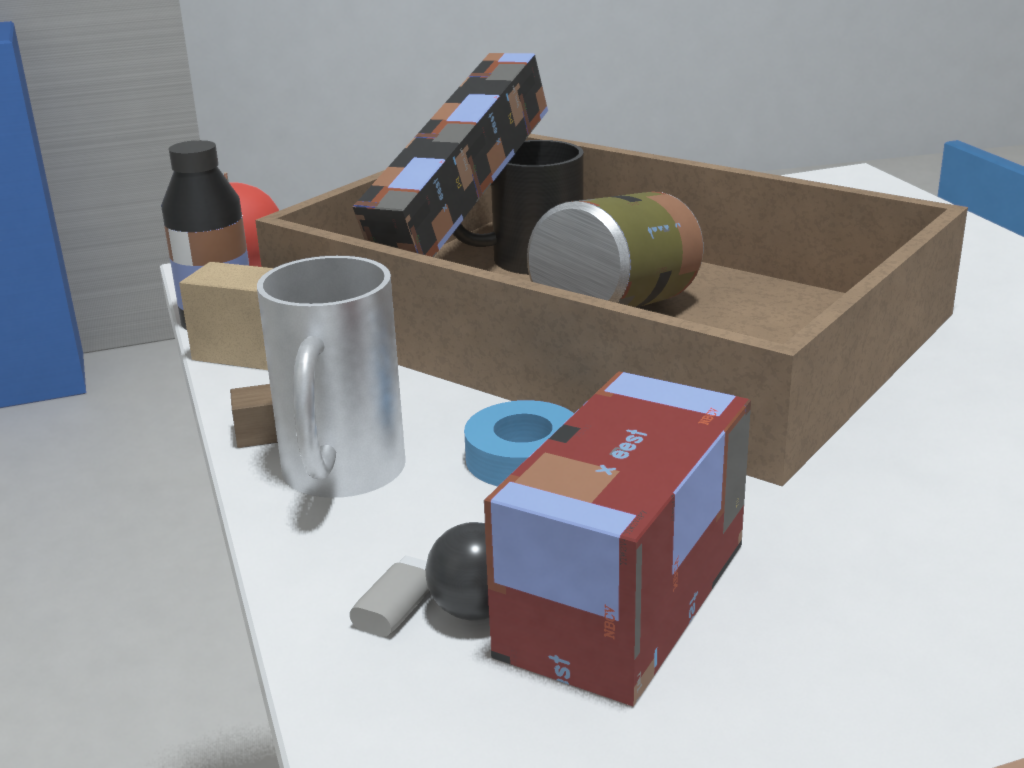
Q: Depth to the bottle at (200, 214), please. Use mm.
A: 790 millimeters.
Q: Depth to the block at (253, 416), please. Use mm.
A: 680 millimeters.
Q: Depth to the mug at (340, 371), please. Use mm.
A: 606 millimeters.
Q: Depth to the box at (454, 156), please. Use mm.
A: 803 millimeters.
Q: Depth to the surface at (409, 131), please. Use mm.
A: 3067 millimeters.
